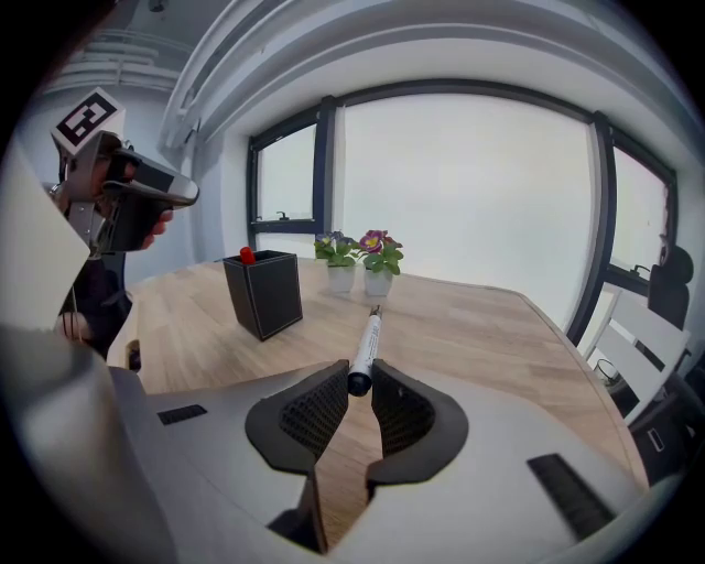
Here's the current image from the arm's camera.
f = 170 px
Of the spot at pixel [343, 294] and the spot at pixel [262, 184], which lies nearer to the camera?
The spot at pixel [343, 294]
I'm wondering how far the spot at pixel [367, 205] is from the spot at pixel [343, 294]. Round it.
75 cm
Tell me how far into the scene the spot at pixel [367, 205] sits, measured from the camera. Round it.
96 cm
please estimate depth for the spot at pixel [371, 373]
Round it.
10 cm
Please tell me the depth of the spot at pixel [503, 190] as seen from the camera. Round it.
61 cm
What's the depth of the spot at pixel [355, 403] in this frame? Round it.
14 cm
